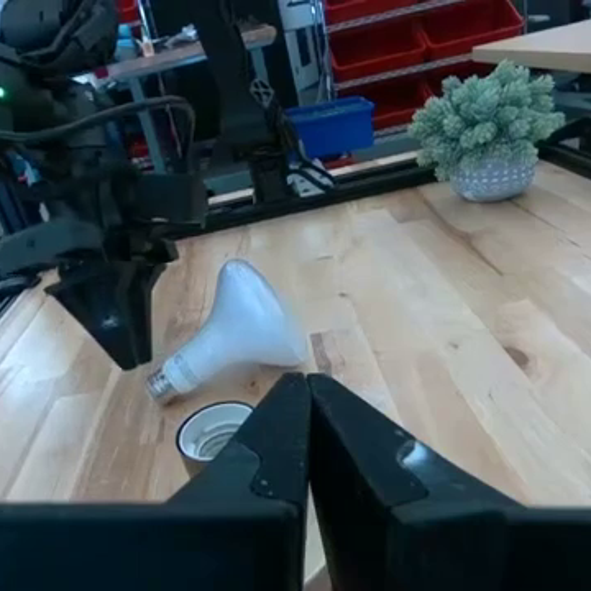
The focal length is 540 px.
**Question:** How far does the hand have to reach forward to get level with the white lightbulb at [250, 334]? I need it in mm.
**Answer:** 253 millimetres

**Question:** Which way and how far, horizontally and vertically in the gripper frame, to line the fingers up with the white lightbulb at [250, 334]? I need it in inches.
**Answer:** 0.6 inches to the left, 3.9 inches down

